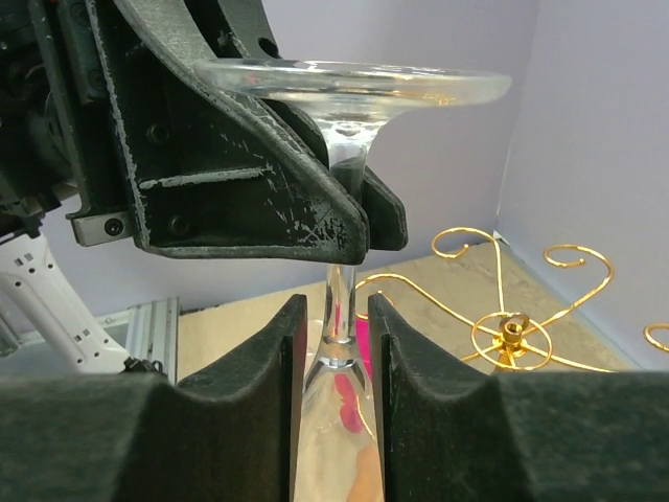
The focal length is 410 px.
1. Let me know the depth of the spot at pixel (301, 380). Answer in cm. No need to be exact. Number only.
12
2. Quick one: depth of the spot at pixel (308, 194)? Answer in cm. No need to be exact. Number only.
10
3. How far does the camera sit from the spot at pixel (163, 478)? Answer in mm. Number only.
38
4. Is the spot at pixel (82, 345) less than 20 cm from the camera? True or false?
False.
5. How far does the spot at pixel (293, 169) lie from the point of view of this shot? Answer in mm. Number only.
104
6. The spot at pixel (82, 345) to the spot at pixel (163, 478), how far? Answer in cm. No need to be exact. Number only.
54
